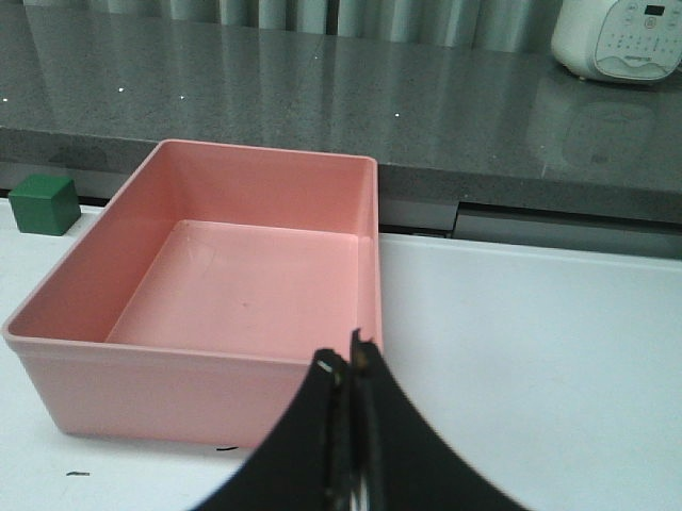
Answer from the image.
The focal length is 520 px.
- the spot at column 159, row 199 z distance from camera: 0.564 m
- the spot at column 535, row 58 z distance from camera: 1.063 m
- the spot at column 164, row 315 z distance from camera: 0.487 m
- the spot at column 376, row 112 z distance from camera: 0.741 m
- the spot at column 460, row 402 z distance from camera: 0.436 m
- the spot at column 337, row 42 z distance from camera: 1.062 m
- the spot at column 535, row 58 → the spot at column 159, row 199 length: 0.838 m
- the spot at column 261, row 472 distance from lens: 0.070 m
